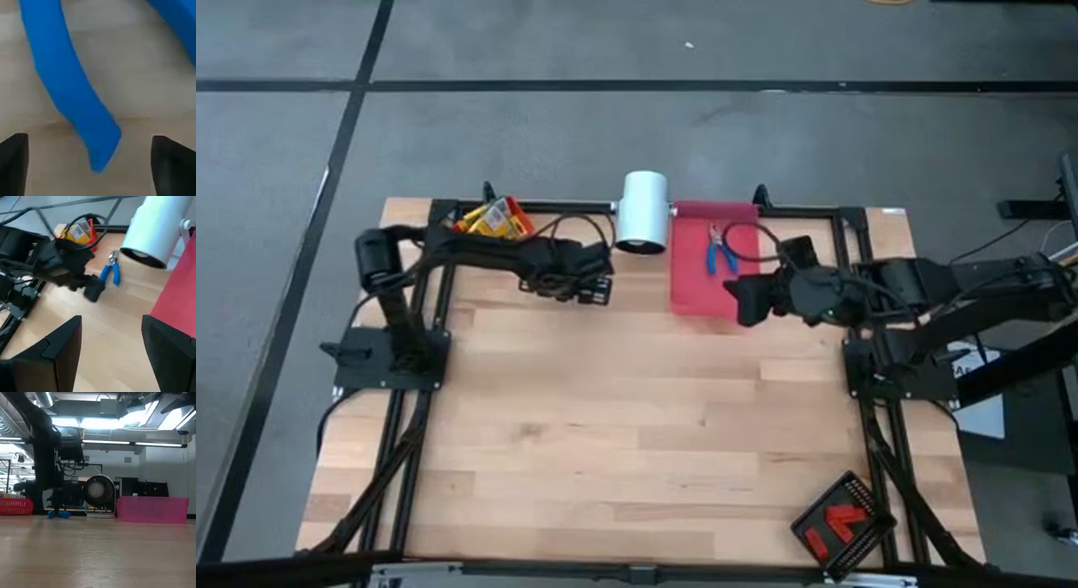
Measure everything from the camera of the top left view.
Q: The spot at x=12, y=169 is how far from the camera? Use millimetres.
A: 82 mm
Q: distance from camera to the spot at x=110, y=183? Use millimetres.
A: 121 mm
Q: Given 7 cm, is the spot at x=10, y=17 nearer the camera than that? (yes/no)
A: no
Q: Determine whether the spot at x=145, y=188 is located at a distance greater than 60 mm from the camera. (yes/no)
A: yes
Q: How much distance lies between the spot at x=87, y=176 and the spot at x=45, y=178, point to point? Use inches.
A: 0.6 in
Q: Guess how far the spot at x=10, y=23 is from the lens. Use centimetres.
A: 11.2 cm
